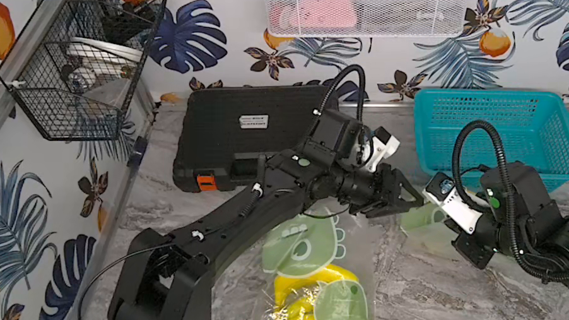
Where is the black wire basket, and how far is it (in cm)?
(75, 71), 85.0 cm
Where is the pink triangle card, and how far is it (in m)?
(326, 3), 0.929 m
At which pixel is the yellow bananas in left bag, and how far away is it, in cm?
(294, 312), 87.3 cm
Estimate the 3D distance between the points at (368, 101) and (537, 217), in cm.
78.2
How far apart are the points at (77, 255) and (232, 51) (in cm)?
56.7
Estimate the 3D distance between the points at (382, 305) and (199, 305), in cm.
50.0
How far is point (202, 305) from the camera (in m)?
0.48
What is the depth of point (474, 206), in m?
0.65
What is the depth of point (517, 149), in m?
1.16
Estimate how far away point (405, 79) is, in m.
1.23
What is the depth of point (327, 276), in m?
0.85
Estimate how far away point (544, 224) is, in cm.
56.3
